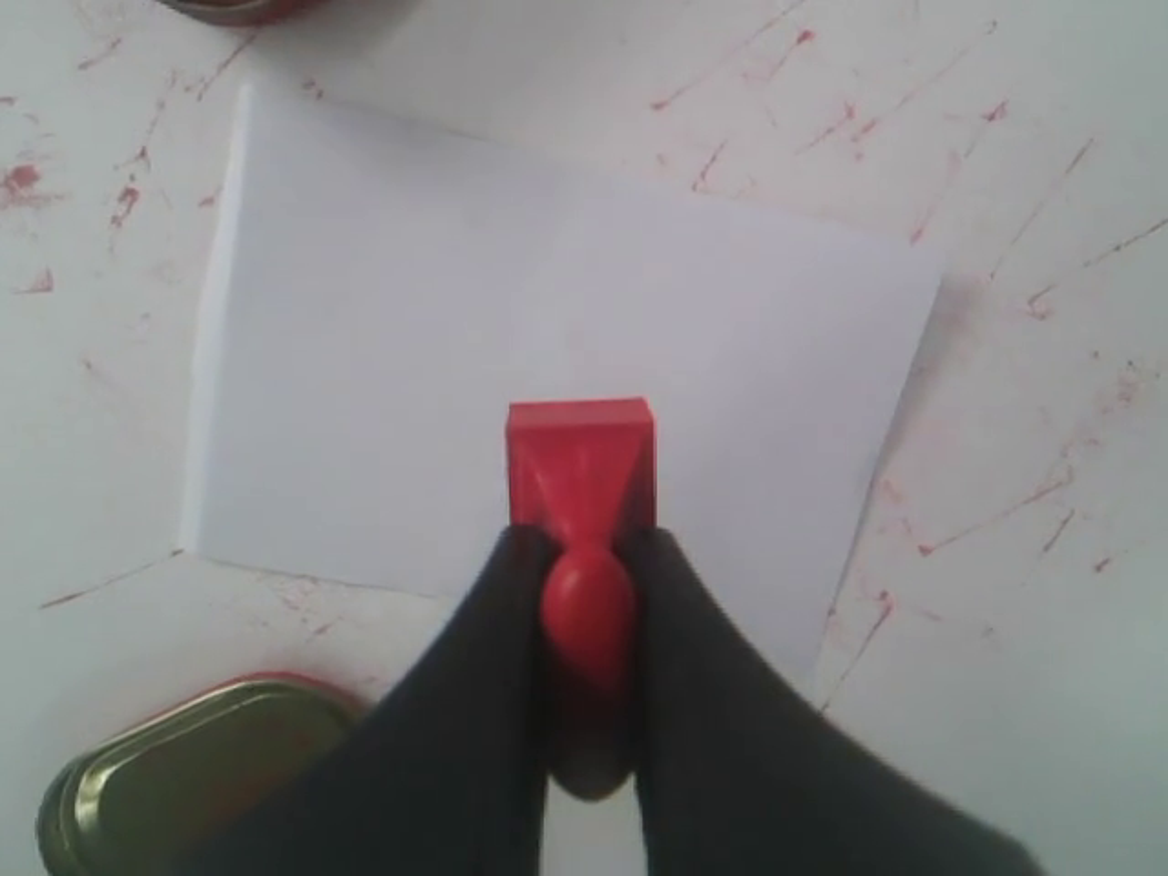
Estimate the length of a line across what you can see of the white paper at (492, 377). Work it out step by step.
Physical span ≈ 15.2 cm
Opposite edges: (202, 315), (875, 460)
Span in pixels = √((875 - 202)² + (460 - 315)²) = 688 px
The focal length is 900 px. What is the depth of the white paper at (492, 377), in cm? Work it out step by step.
Depth = focal length · physical span / span in pixels = 900 · 15.2 / 688 = 19.9 cm
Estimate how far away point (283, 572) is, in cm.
20.8
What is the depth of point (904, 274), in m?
0.20
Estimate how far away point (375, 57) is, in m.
0.19
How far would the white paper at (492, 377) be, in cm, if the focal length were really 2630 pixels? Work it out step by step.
Depth = focal length · physical span / span in pixels = 2630 · 15.2 / 688 = 58.1 cm
